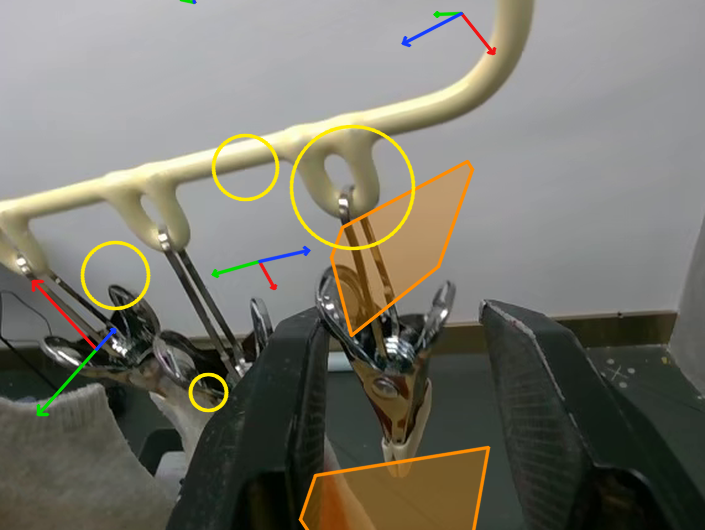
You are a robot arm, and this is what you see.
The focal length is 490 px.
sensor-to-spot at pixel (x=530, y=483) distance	75 millimeters
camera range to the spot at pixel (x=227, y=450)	64 millimeters
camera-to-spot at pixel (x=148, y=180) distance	140 millimeters
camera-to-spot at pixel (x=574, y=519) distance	63 millimeters
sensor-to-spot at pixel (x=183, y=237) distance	155 millimeters
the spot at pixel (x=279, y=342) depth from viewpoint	83 millimeters
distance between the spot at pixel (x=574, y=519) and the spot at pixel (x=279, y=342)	51 millimeters
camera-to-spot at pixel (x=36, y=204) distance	153 millimeters
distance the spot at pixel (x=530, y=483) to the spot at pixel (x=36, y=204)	159 millimeters
